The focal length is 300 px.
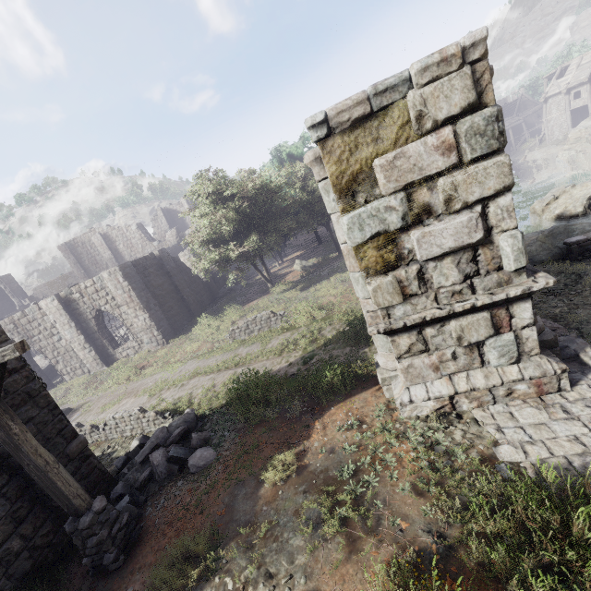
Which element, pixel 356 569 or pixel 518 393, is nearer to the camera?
pixel 356 569

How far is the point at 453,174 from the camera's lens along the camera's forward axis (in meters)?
4.55

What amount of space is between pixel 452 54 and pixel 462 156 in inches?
51.3

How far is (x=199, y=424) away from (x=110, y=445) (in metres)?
4.13

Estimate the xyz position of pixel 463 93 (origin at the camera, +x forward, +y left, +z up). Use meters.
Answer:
(4.13, -2.34, 2.82)

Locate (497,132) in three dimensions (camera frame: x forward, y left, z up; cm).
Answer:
(423, -289, 233)

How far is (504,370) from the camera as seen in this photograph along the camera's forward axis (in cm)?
564

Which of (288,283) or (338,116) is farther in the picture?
(288,283)

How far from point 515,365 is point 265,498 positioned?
17.8ft

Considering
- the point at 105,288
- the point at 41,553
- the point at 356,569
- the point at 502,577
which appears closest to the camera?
the point at 502,577

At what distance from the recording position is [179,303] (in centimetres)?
2300

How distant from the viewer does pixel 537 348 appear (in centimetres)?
545

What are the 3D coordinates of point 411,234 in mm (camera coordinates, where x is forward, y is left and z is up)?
(5004, -1962, 1040)

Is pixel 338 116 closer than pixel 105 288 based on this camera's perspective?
Yes

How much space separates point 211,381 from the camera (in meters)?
11.5

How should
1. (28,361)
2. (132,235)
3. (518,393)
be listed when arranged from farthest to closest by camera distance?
(132,235) → (28,361) → (518,393)

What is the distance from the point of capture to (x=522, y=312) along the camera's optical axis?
5238 millimetres

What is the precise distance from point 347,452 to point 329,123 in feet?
19.4

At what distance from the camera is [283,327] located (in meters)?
13.8

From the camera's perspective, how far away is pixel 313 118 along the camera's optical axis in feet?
14.7

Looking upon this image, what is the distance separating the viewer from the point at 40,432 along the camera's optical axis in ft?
22.6

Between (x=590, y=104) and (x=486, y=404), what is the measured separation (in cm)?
5572

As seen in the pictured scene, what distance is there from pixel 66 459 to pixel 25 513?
44.4 inches
